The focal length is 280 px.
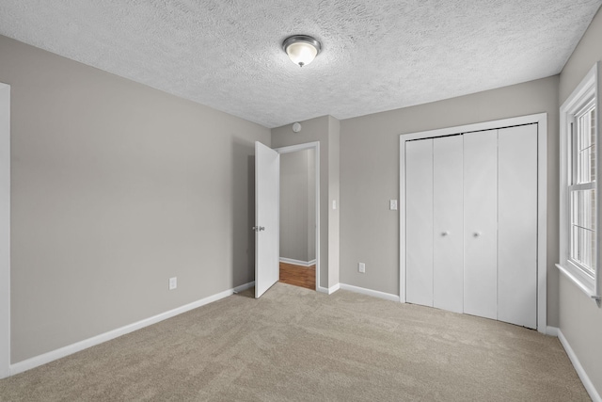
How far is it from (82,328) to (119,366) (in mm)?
552

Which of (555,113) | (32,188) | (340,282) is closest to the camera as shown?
(32,188)

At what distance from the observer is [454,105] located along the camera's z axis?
3125 millimetres

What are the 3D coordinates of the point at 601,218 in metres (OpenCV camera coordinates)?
(1.82, 0.11, 1.69)

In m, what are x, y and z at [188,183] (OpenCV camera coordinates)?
(-1.29, -0.20, 3.20)

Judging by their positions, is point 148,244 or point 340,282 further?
point 340,282

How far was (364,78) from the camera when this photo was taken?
266 cm

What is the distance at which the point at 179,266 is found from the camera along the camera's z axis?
3111 mm

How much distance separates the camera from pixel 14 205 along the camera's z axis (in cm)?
202

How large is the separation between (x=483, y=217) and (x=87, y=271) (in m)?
3.83

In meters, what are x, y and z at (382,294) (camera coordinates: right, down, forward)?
(1.05, 1.20, 3.60)

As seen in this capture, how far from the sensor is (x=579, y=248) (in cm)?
233

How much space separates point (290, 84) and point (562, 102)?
2459 millimetres

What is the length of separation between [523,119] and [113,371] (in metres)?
4.17

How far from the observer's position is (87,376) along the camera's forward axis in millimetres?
2012

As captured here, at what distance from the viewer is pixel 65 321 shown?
2258 mm

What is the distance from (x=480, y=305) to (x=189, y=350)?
292 cm

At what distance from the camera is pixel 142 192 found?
2.78 meters

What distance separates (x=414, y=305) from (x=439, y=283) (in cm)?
40

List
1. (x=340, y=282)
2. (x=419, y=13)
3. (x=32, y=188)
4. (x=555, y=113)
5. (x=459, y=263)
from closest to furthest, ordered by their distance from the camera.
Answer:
1. (x=419, y=13)
2. (x=32, y=188)
3. (x=555, y=113)
4. (x=459, y=263)
5. (x=340, y=282)

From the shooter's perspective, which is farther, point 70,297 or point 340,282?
point 340,282

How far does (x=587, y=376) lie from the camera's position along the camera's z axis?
1877 millimetres

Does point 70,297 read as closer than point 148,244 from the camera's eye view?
Yes
